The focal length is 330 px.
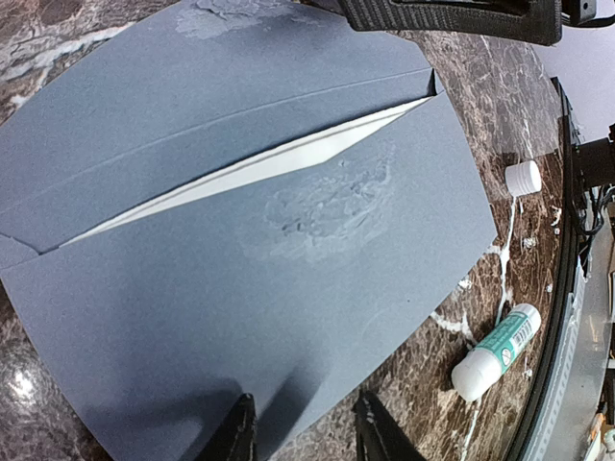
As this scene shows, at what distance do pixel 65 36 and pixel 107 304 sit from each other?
0.090 meters

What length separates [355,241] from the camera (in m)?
0.120

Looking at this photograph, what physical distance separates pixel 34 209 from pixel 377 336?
0.412 ft

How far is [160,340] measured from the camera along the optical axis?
3.33 inches

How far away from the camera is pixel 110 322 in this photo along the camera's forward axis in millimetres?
78

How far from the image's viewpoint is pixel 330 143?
4.73 inches

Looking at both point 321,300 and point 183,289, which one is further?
point 321,300

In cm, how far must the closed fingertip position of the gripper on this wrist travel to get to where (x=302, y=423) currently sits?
1.7

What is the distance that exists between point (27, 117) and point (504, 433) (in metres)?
0.318

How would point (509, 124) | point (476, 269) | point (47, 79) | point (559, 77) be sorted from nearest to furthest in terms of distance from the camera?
point (47, 79)
point (476, 269)
point (509, 124)
point (559, 77)

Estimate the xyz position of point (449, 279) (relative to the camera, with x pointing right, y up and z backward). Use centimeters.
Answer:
(7.3, -2.3, -14.8)

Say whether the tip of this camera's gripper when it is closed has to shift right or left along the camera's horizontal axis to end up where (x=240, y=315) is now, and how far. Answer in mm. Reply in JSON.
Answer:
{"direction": "left", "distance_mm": 20}

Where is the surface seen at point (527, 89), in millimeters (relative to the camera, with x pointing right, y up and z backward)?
(256, 160, -286)

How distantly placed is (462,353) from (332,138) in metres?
0.132

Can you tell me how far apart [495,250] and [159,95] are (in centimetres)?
20.1

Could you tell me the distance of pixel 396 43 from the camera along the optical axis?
16.1 centimetres

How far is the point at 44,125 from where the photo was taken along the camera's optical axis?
0.243 ft

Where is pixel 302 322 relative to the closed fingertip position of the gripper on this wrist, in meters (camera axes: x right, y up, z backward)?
(-0.001, 0.024, -0.015)

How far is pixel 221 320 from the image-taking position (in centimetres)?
9.4

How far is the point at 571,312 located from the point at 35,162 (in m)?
0.439

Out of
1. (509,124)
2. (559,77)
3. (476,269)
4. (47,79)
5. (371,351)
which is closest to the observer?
(47,79)

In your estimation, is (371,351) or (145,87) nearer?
(145,87)

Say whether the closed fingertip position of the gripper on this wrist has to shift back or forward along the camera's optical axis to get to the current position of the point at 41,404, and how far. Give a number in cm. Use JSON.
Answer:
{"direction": "back", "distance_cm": 2.8}

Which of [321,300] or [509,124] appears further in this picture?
[509,124]

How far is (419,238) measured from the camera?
13.8 centimetres

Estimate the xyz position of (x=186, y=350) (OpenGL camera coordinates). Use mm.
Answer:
(-33, -34, -88)

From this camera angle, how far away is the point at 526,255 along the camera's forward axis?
21.4cm
